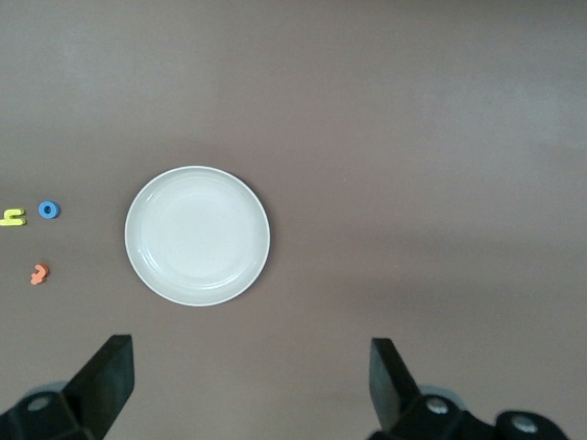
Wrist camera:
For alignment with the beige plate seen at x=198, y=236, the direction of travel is left.
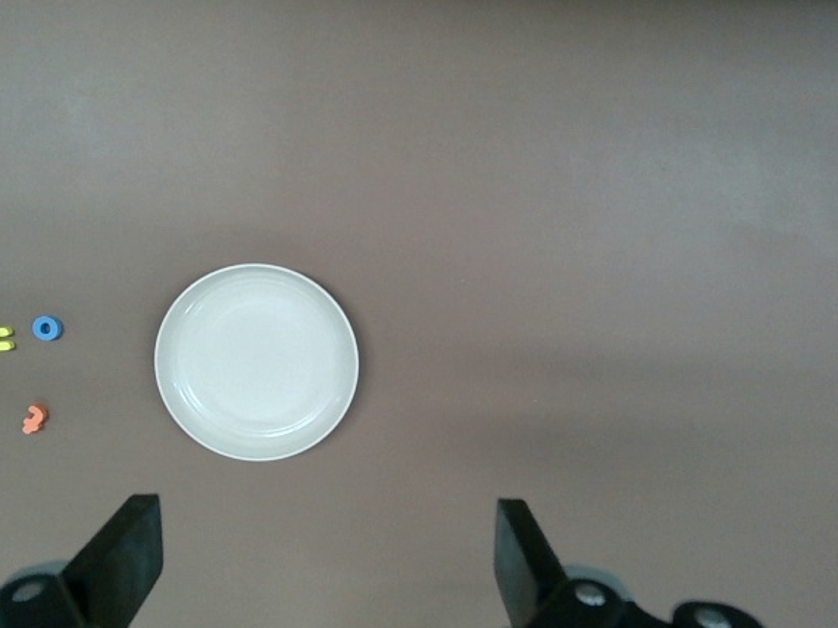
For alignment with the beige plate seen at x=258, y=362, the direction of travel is left.
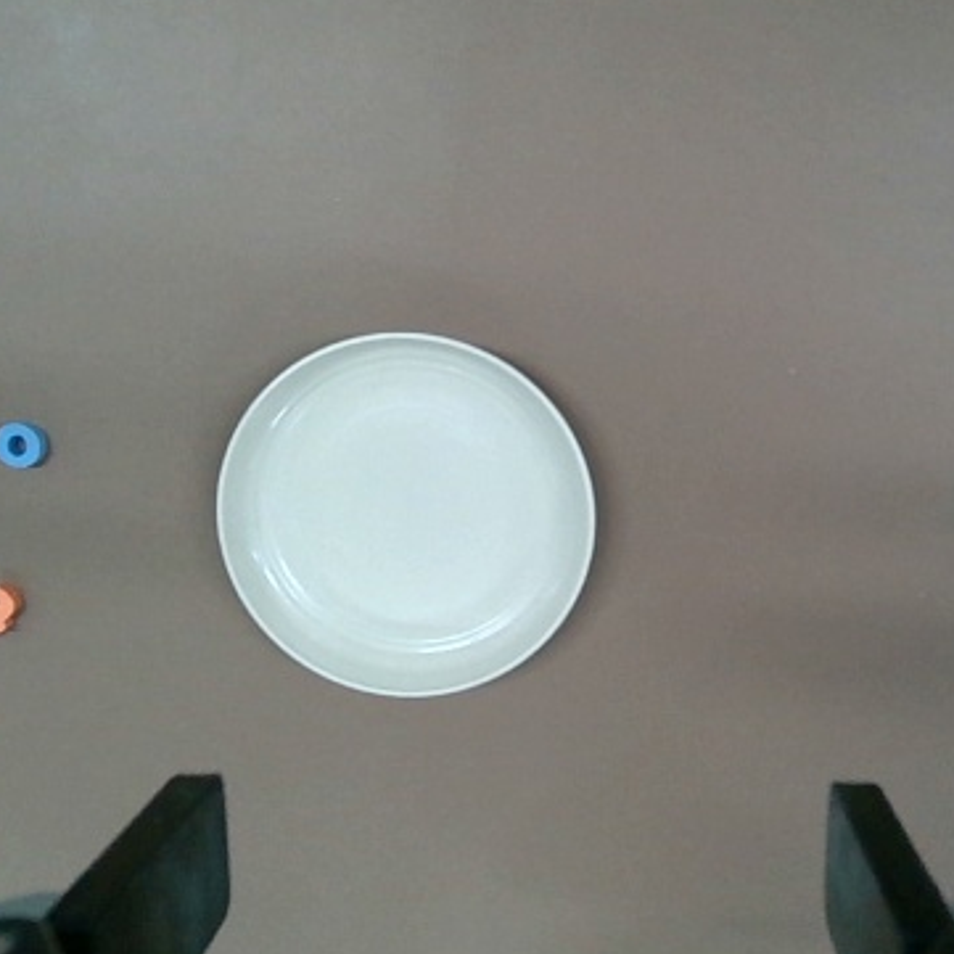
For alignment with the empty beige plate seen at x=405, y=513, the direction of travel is left.
